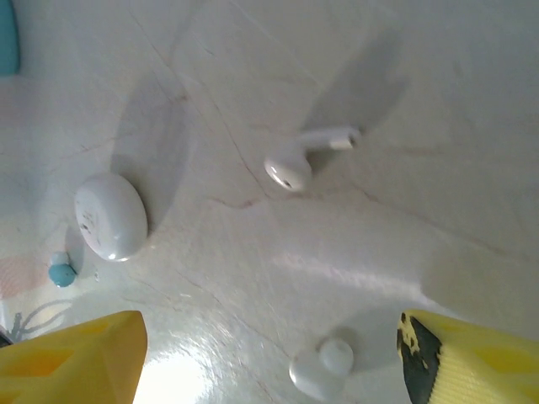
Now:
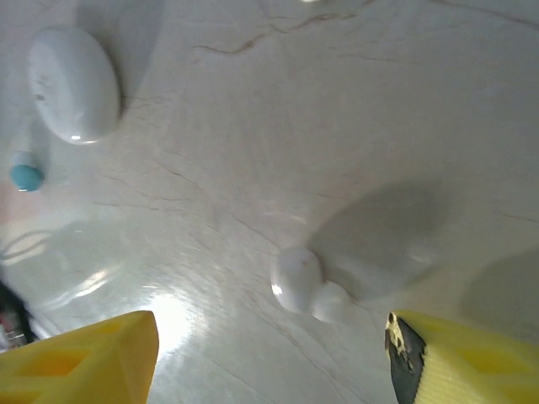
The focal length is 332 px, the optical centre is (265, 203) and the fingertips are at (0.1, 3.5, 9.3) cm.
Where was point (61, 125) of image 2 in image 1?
[100, 248]
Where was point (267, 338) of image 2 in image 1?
out of view
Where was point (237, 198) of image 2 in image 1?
[246, 308]
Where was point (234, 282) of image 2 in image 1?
[248, 374]
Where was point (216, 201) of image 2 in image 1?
[230, 310]
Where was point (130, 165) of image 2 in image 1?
[156, 273]
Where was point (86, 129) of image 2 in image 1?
[120, 248]
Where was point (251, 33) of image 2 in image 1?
[250, 196]
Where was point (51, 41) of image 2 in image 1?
[96, 189]
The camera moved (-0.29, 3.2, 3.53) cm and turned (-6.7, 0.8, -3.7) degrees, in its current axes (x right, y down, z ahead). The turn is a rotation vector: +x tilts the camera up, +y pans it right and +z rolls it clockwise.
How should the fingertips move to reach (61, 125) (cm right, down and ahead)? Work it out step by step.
Same point in image 1: (100, 248)
Lens distortion: small
Without the rotation = (100, 248) rotated by (6.7, -0.8, 3.7) degrees = (94, 198)
Parallax in y = 198 - 125 = 73 px
Pixels from centre = 198 - 203 = -5 px
Depth = (focal length × move down - pixels from centre × move ahead) / parallax = (332 × 3.2 - (-5) × 3.53) / 73 = (1062.4 - (-17.65)) / 73 = 1080.05 / 73 = 14.8 cm
Right of the camera = (x - centre x) × depth / focal length = (61 - 265) × 14.8 / 332 = -9.1 cm
Down from the camera = (y - centre y) × depth / focal length = (125 - 203) × 14.8 / 332 = -3.5 cm
Offset = (right, down, depth) - fingertips = (-9.1, -3.5, 14.8) - (0.1, 3.5, 9.3) = (-9.2, -7.0, 5.5) cm
Between the fingers? no
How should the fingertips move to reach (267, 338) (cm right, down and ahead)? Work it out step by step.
Same point in image 1: out of view, so can't triangulate
Depth ≈ 13.5 cm
Right of the camera = (x - centre x) × depth / focal length = (267 - 265) × 13.5 / 332 = 0.1 cm
Down from the camera = (y - centre y) × depth / focal length = (338 - 203) × 13.5 / 332 = 5.5 cm
Offset = (right, down, depth) - fingertips = (0.1, 5.5, 13.5) - (0.1, 3.5, 9.3) = (0.0, 2.0, 4.2) cm
Between the fingers? no
